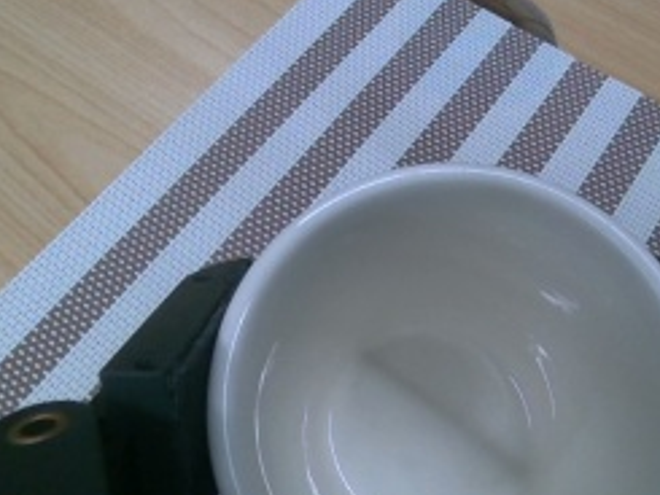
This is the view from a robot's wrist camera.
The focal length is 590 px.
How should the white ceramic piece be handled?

Grip it gently by the rim or side and avoid knocking it, since ceramic can chip.

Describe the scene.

A white, round ceramic vessel sits on a striped woven placemat. The placemat lies on a light wood-grain surface, and a dark gripper part is at the lower left.

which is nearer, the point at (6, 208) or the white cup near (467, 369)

white cup near (467, 369)

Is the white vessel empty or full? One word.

Empty

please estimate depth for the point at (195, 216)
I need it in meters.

0.162

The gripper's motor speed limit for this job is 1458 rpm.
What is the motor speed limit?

The motor speed limit is 1458 rpm.

